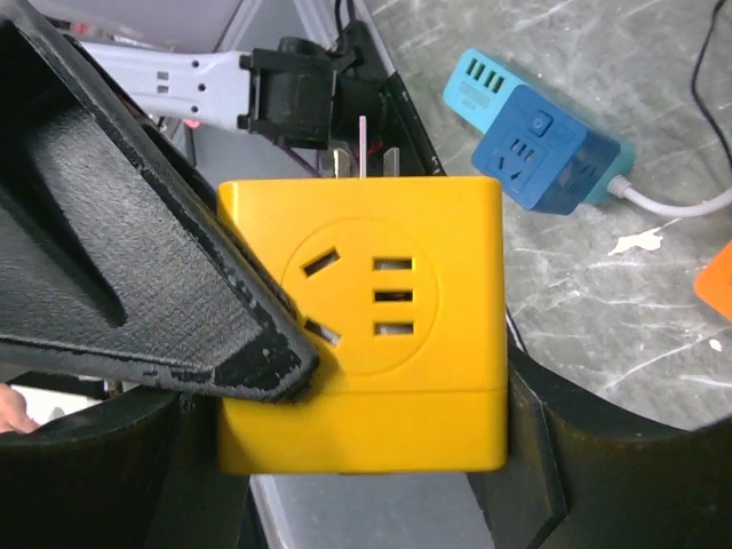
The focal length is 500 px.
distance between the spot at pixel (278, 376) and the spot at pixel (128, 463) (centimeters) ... 3
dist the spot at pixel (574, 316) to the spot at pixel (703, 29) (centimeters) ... 21
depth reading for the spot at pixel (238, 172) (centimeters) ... 75
